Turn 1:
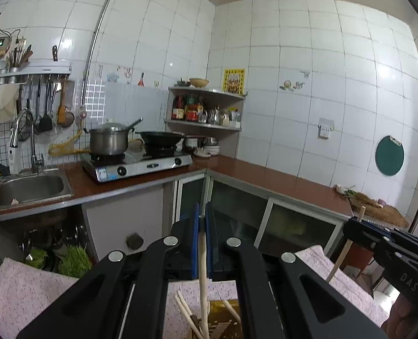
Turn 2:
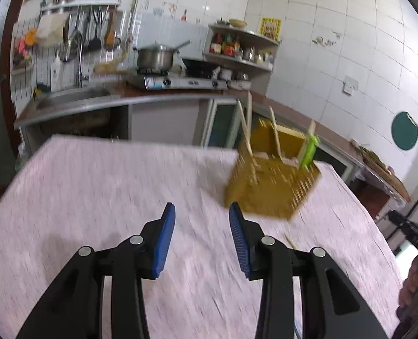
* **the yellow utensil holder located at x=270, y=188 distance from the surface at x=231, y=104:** 121.8 cm
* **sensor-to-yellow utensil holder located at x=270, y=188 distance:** 30.0 cm
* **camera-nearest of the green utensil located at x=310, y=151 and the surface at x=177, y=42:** the green utensil located at x=310, y=151
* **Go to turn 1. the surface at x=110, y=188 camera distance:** 75.9 cm
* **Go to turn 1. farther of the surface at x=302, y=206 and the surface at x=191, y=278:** the surface at x=302, y=206
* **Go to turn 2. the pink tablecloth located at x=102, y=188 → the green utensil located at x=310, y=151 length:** 42.2 cm
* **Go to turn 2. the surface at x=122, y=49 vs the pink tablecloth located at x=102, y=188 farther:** the surface at x=122, y=49
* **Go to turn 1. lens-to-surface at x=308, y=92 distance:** 128.0 cm
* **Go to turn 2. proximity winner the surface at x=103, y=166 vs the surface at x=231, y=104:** the surface at x=103, y=166
